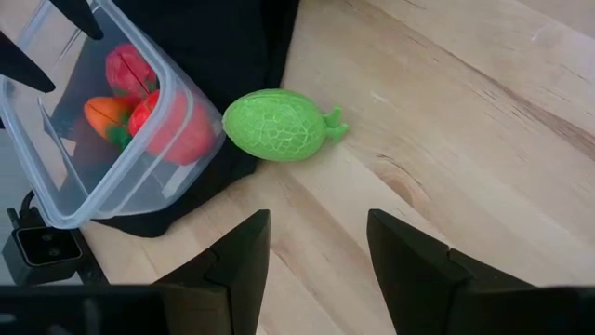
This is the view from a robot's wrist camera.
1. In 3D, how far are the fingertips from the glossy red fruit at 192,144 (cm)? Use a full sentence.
The straight-line distance between the gripper tips and the glossy red fruit at 192,144 is 13.5 cm.
